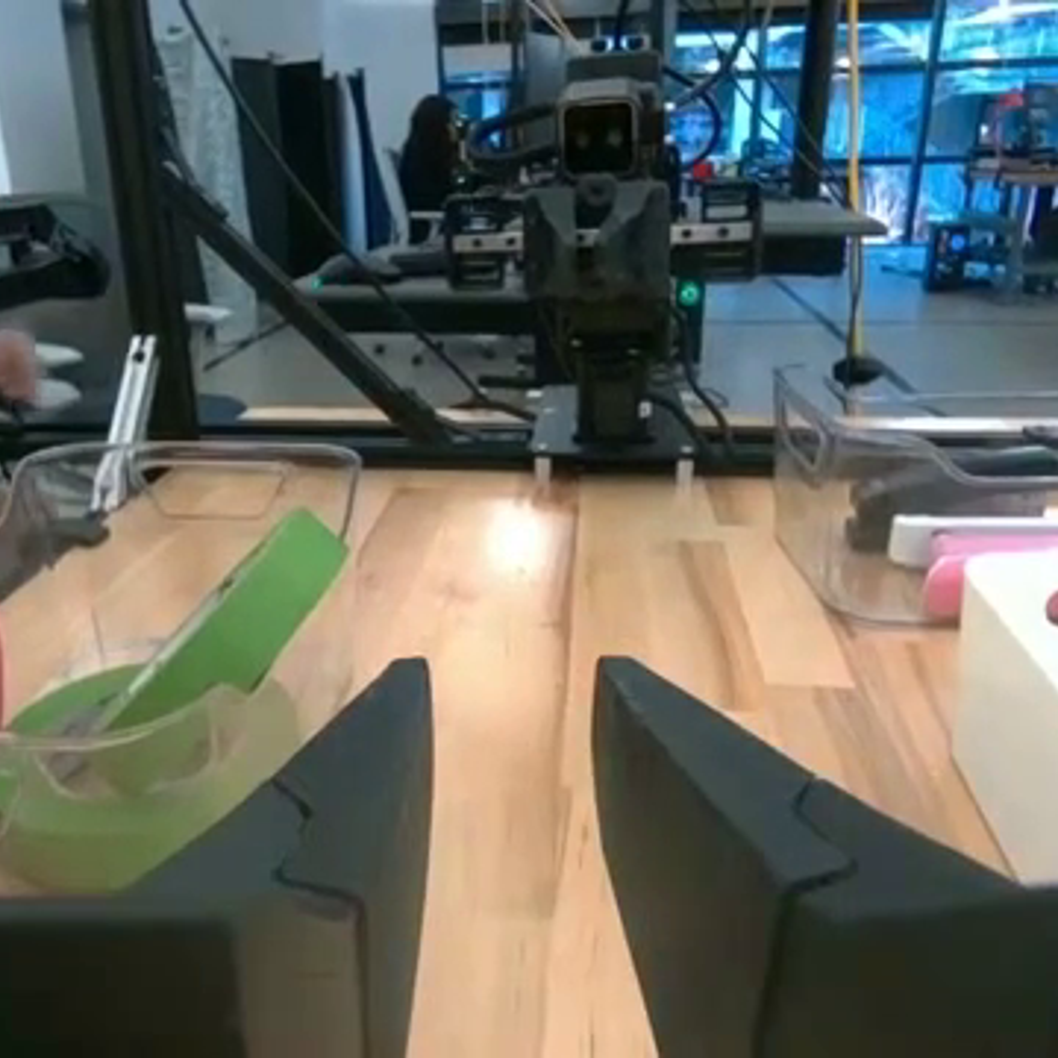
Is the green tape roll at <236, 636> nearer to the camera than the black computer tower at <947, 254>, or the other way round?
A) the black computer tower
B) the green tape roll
B)
